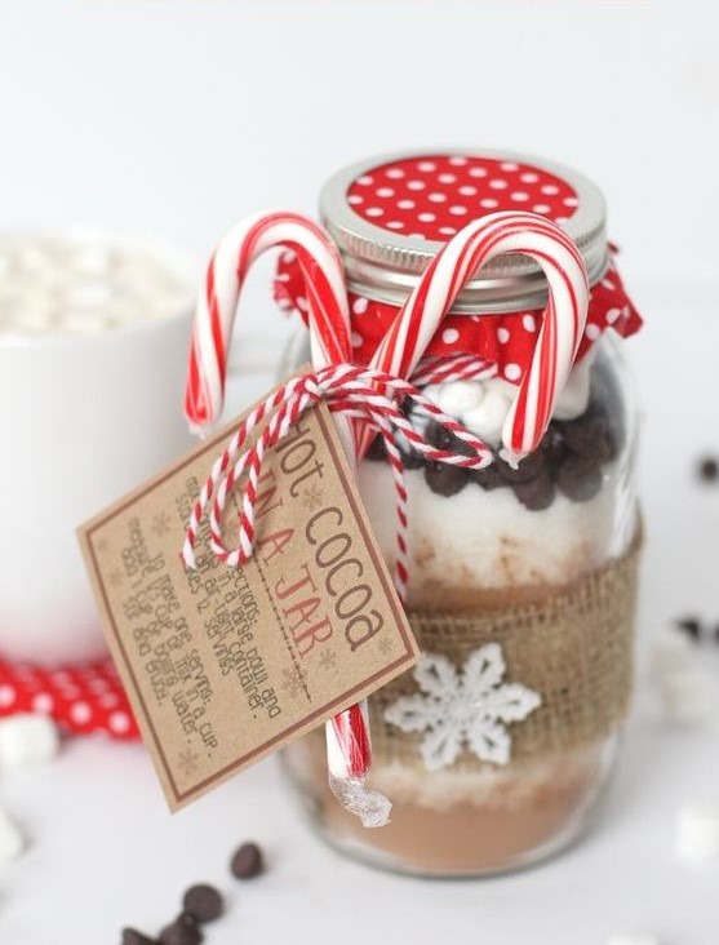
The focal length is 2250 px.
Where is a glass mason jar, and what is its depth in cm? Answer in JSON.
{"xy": [492, 535], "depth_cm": 53.7}
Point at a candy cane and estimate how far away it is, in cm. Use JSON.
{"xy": [211, 408], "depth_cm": 54.0}
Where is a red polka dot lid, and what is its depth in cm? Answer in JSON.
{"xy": [427, 218], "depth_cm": 53.5}
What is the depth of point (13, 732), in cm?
62.7
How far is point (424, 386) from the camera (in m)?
0.525
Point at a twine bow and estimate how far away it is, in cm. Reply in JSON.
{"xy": [355, 404], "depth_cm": 51.7}
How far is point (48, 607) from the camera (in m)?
0.645
